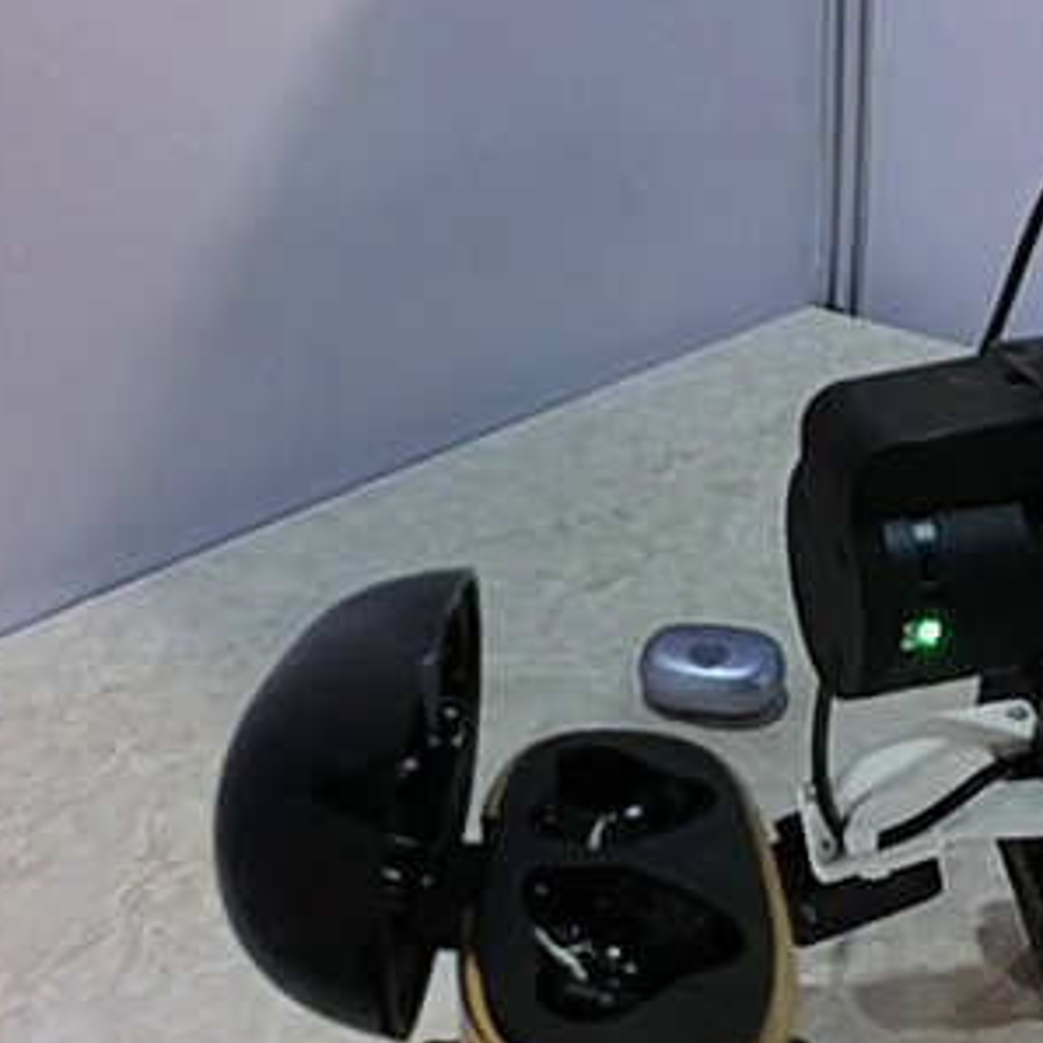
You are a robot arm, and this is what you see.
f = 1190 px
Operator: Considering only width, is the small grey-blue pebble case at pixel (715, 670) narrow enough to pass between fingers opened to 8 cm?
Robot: Yes
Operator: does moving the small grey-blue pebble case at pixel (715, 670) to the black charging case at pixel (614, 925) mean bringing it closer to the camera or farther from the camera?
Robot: closer
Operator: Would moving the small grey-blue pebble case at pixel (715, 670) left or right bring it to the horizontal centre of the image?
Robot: left
